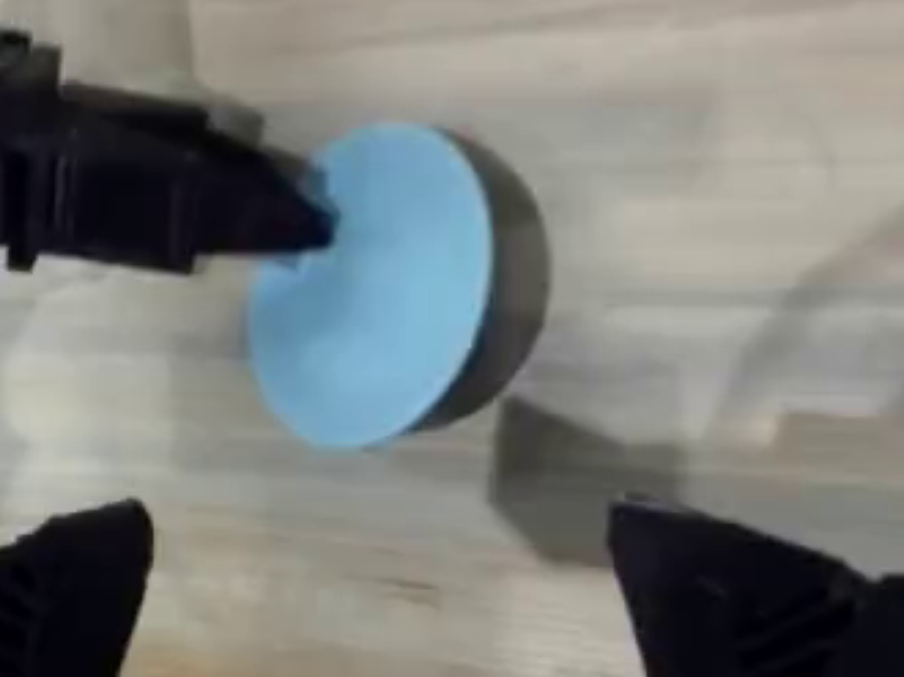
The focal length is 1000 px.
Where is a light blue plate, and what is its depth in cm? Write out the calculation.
Location: (371, 308)
Opposite edges: (302, 436), (450, 140)
Apparent span = √((450 - 302)² + (436 - 140)²) = 331 px
Physical span ≈ 11.3 cm
Distance = focal length · physical span / apparent span = 1000 · 11.3 / 331 = 34.1 cm
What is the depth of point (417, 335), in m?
0.334
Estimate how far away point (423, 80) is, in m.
0.352
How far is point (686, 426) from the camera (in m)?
0.334
